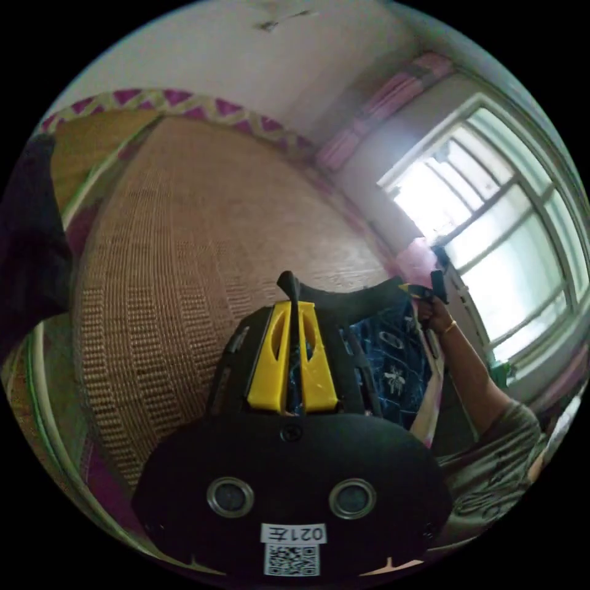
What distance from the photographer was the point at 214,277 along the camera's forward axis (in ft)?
0.958

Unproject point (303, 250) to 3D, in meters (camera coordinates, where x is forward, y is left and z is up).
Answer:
(0.525, -0.021, 0.156)

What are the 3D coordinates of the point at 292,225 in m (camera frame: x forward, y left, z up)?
(0.570, 0.014, 0.260)

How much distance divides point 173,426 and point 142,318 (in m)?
0.148

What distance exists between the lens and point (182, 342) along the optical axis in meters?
0.208

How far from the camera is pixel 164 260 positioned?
24.0 centimetres

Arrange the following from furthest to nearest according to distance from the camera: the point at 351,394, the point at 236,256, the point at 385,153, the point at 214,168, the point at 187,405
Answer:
the point at 385,153 → the point at 214,168 → the point at 236,256 → the point at 187,405 → the point at 351,394

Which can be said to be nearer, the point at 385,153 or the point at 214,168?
the point at 214,168

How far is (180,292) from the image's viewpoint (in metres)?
0.238

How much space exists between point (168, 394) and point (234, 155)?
972 millimetres

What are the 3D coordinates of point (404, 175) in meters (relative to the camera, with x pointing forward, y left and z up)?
(1.317, -1.105, 1.296)

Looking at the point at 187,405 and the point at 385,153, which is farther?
the point at 385,153

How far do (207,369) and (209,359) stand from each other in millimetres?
15

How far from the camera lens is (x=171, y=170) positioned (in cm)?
34.5

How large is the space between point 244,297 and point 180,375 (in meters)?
0.174

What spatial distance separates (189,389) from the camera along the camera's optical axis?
0.183 m

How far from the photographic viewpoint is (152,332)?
18.5 centimetres

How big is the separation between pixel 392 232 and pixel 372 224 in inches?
8.78

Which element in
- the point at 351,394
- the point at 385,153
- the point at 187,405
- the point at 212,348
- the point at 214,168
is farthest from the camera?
the point at 385,153

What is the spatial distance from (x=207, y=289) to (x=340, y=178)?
1993mm

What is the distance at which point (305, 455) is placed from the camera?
0.040 meters

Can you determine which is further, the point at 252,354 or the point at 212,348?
the point at 212,348

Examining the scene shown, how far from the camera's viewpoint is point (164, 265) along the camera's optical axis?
238 millimetres
